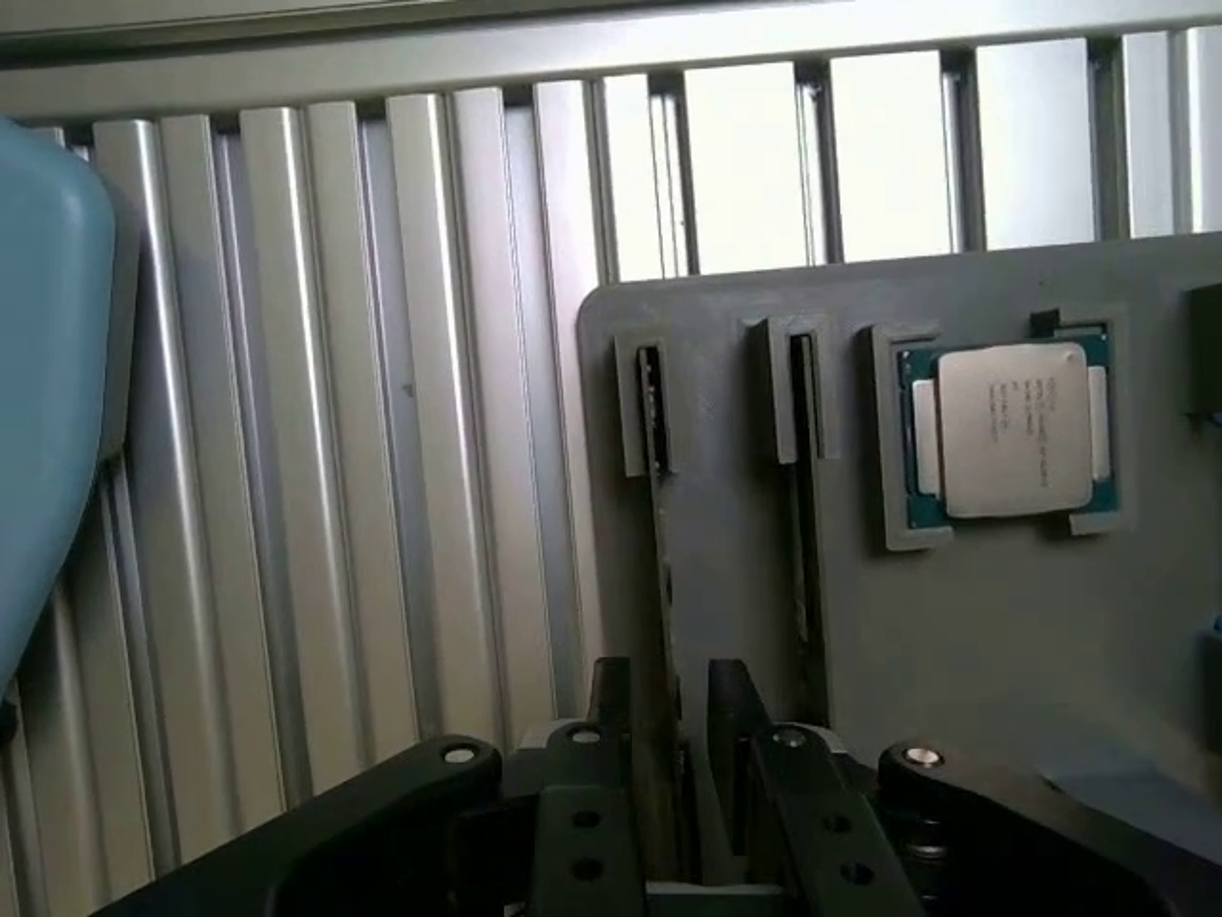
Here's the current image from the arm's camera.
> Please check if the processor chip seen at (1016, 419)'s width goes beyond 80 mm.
Nope.
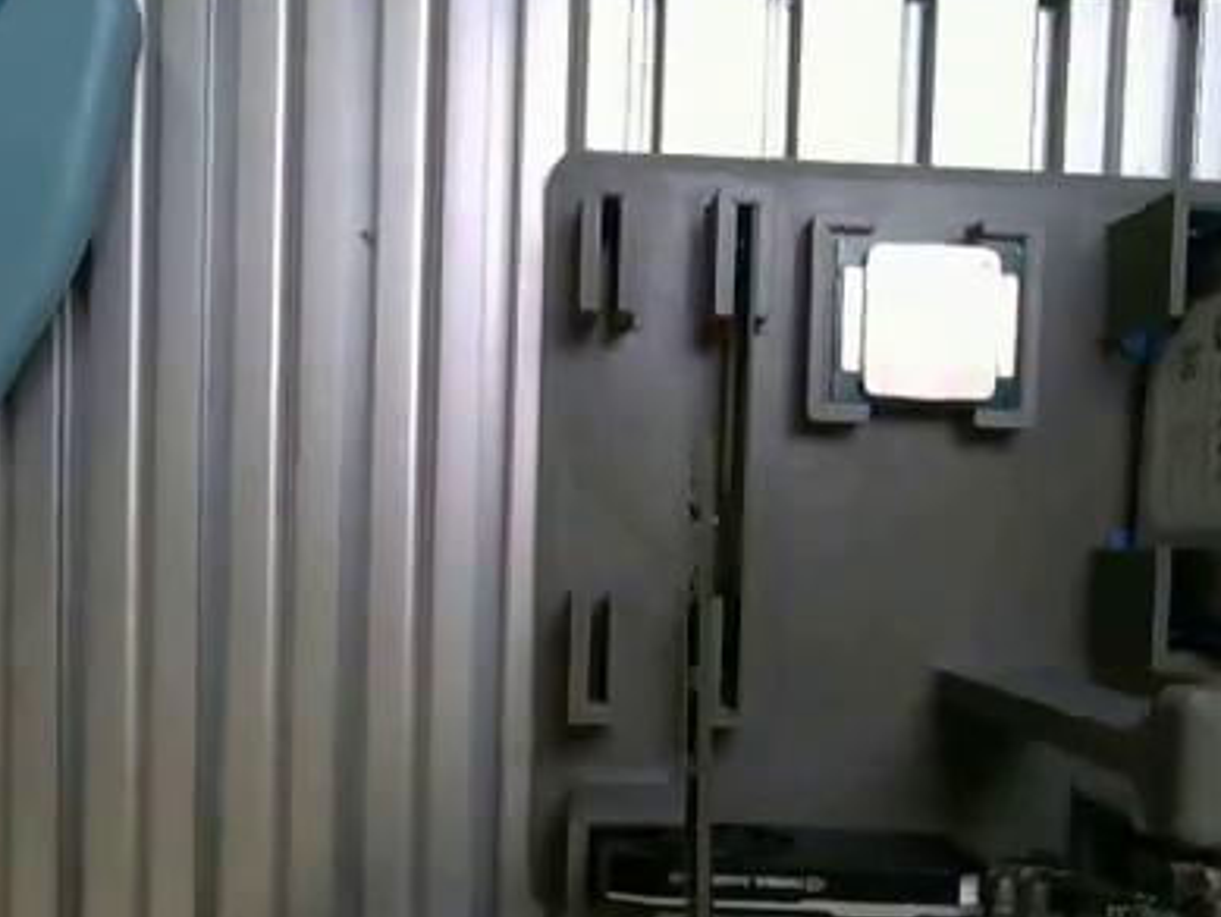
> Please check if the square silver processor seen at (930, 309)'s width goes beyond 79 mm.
Nope.
